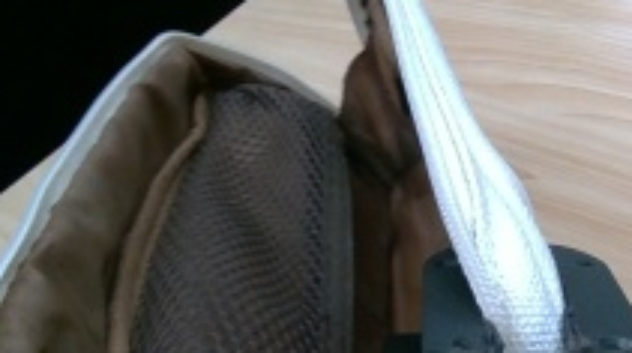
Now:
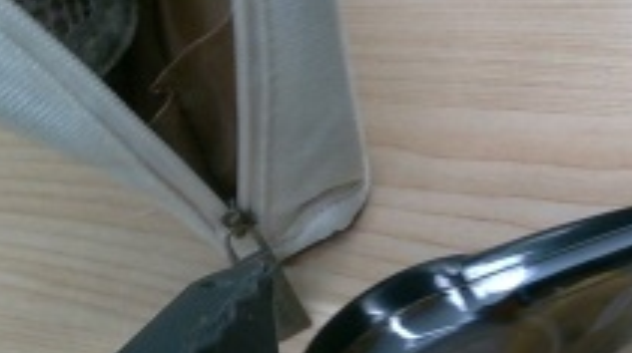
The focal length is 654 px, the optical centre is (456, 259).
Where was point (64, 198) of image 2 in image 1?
out of view
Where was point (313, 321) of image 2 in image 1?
out of view
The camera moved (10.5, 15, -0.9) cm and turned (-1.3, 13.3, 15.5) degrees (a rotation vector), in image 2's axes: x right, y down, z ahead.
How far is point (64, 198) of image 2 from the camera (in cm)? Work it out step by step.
Same point in image 1: out of view, so can't triangulate
Depth by eye ≈ 20.2 cm
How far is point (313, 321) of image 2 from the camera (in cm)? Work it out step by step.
Same point in image 1: out of view, so can't triangulate
Depth by eye ≈ 16.1 cm
